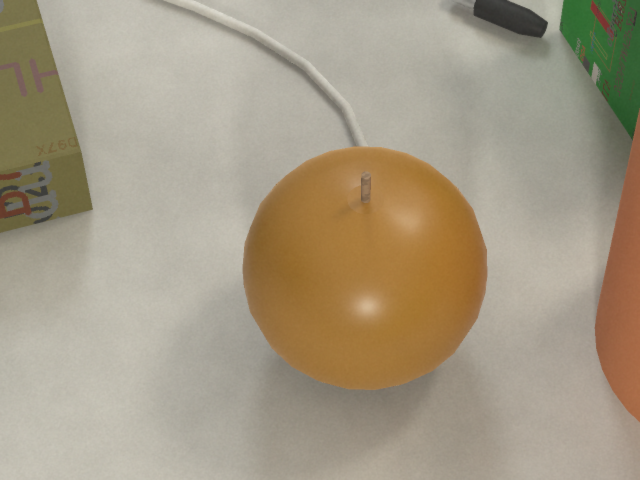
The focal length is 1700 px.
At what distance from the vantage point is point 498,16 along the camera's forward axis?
55.8 cm

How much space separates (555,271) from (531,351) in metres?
0.03

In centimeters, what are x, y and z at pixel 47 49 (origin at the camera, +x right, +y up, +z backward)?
(-8.4, 5.9, -52.1)

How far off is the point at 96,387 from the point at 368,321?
0.299ft

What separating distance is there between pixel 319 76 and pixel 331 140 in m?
0.03

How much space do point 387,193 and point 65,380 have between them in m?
0.11

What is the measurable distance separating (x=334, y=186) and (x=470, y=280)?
0.04 metres

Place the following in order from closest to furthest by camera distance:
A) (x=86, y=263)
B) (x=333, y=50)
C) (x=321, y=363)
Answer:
1. (x=321, y=363)
2. (x=86, y=263)
3. (x=333, y=50)

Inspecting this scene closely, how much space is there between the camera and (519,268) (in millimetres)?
506

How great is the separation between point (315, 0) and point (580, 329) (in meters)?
0.15

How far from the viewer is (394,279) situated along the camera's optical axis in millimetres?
436

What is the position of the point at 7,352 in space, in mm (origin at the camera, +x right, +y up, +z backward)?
(-90, -33, -491)

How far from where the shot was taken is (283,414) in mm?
478

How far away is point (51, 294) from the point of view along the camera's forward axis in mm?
503

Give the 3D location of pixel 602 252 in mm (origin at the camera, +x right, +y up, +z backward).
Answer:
(85, -4, -509)

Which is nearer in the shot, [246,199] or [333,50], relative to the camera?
[246,199]

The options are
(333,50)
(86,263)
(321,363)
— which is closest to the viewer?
(321,363)

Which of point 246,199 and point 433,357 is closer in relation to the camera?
point 433,357

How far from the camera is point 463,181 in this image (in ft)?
1.73

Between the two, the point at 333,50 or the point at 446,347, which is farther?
the point at 333,50

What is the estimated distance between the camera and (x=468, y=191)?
52.4cm

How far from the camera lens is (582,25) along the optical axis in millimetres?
543

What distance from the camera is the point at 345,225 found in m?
0.44
